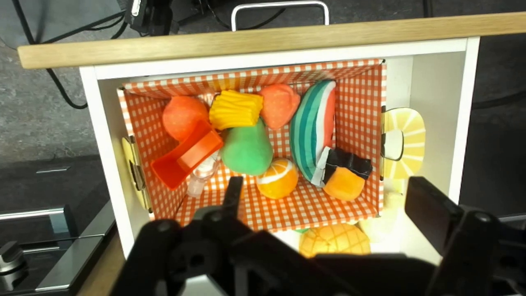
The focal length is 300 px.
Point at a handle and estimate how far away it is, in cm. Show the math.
Position in the image: (402, 118)
Endpoints: (403, 178), (404, 107)
Size in the image = √((404 − 403)² + (178 − 107)²) = 71 px
Real size ≈ 7.8 cm
Depth = focal length × real size / size in the image = 300 × 7.8 / 71 = 33.0 cm
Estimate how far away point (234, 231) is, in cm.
10.6
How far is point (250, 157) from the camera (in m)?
0.34
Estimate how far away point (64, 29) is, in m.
0.32
